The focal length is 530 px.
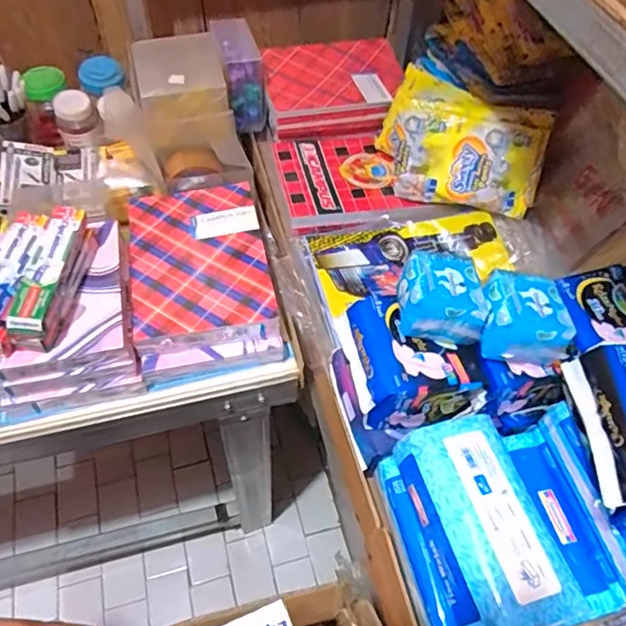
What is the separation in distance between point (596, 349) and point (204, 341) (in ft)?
1.413

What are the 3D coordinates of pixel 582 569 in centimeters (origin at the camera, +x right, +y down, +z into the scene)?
(27.1, 25.8, 53.1)

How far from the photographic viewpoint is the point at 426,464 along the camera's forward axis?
1.657 feet

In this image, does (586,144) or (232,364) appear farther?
(586,144)

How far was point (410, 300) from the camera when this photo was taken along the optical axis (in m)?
0.533

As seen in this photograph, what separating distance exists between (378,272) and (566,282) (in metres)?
0.248

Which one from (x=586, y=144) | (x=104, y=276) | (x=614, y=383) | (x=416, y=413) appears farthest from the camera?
(x=586, y=144)

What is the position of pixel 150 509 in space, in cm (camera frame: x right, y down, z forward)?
(-41.2, 49.7, 133.2)

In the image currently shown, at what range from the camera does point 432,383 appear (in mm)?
527

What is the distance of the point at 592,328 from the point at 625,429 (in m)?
0.158

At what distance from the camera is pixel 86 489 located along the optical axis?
1.360 meters

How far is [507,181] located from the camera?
2.566 ft

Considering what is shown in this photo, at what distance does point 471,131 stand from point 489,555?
1.881ft

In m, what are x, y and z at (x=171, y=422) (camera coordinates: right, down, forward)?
(-0.191, 0.148, 0.707)

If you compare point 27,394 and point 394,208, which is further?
point 394,208

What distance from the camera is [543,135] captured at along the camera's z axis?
0.759m

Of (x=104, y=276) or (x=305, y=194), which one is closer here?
(x=104, y=276)

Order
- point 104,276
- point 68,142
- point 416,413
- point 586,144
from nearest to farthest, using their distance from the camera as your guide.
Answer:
point 416,413, point 104,276, point 586,144, point 68,142

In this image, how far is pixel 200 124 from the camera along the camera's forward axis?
2.468 feet

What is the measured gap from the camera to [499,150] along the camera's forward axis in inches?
30.13

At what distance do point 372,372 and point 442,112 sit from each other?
452mm

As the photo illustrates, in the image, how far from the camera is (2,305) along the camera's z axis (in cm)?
56.1

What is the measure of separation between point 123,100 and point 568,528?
0.825 metres
